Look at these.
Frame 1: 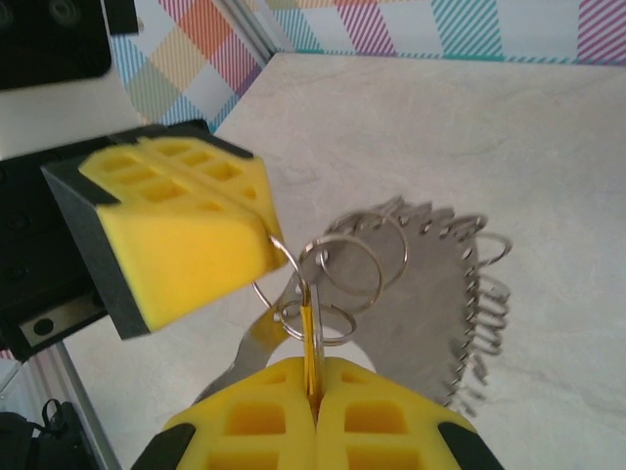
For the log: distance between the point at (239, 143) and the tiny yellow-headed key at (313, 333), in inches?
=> 26.4 inches
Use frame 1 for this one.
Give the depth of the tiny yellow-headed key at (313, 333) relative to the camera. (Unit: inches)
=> 3.2 inches
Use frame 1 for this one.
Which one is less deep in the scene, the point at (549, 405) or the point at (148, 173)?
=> the point at (148, 173)
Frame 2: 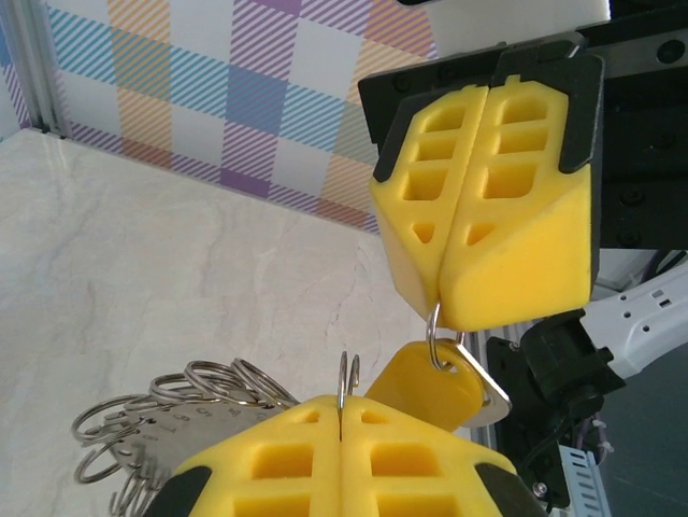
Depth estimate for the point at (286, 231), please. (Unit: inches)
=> 24.7 inches
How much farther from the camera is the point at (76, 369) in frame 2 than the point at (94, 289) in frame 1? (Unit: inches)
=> 10.4 inches
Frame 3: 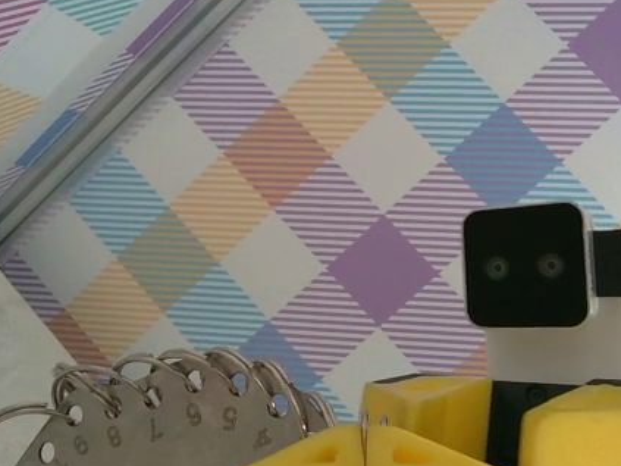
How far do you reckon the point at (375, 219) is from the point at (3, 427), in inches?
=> 15.5 inches
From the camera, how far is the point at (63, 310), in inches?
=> 27.8 inches
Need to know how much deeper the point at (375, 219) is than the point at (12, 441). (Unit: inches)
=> 6.0 inches
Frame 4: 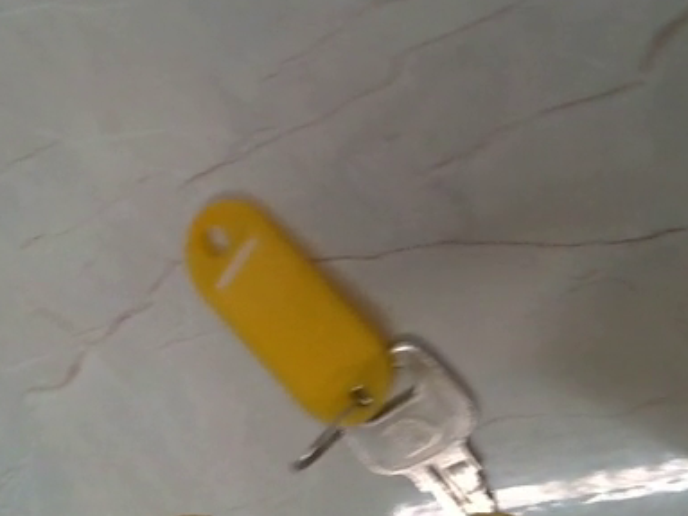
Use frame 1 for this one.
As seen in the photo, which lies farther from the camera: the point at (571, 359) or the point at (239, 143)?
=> the point at (239, 143)
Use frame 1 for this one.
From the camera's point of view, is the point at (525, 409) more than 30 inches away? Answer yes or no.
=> no
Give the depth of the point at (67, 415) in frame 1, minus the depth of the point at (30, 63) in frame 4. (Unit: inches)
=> 16.9 inches
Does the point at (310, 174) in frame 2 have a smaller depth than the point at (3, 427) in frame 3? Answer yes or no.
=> no
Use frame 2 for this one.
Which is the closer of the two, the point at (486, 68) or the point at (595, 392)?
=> the point at (486, 68)
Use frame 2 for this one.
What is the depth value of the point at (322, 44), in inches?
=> 22.4 inches
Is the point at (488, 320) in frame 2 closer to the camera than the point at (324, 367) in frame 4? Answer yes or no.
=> yes
